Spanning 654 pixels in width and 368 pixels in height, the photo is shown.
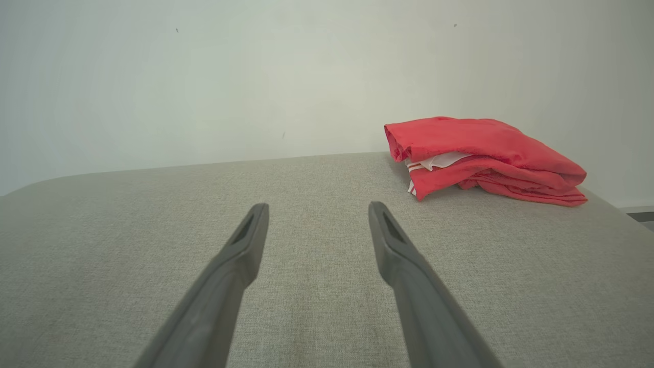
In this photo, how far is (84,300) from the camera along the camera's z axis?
0.672ft

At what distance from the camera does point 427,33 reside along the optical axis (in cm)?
52.1

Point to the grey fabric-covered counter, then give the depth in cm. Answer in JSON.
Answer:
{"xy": [127, 246], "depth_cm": 25.7}

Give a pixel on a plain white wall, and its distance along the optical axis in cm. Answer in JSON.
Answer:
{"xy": [204, 77], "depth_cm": 56.5}

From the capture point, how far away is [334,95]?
22.93 inches

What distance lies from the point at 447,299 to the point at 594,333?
192mm

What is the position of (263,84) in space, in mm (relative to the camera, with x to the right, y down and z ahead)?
(-145, -272, 573)

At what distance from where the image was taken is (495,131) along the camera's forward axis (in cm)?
30.8

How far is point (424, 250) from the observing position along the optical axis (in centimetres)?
23.5

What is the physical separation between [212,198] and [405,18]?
51.8cm

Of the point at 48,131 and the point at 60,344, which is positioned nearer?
the point at 60,344

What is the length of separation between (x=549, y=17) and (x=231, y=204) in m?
0.723

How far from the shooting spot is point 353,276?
0.214 m

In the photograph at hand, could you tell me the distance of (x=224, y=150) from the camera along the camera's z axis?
2.127ft

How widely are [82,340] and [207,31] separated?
58.3 cm

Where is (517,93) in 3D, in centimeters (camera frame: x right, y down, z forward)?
(44.3, -25.6, 57.2)

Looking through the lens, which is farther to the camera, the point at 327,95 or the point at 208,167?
the point at 327,95

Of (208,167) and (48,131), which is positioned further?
(48,131)

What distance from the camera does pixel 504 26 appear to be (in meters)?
0.509

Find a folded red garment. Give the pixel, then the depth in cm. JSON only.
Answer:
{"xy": [490, 148], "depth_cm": 28.1}
